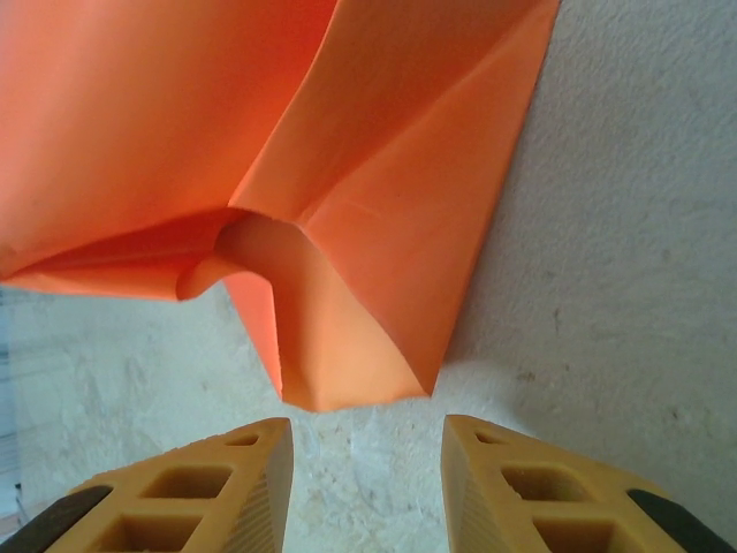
Which has the larger depth value, the spot at pixel column 329, row 381 or the spot at pixel column 50, row 399?
Answer: the spot at pixel column 50, row 399
What's nearer the camera in this picture, the spot at pixel column 449, row 521 or the spot at pixel column 370, row 533?
Answer: the spot at pixel column 449, row 521
Depth reading at the spot at pixel column 281, row 243?
Answer: about 14.0 cm
How far is the spot at pixel column 329, row 381 away from the spot at pixel column 50, row 399?
Answer: about 39.2 cm
the depth at the spot at pixel column 363, row 207?
Answer: about 10.5 cm
How far from the camera would you say the spot at pixel column 130, row 363 is?
Answer: about 25.7 cm
What's the as-the-crow-flies distance from the spot at pixel column 363, row 207 to the spot at pixel column 370, row 533?
Answer: about 9.6 cm
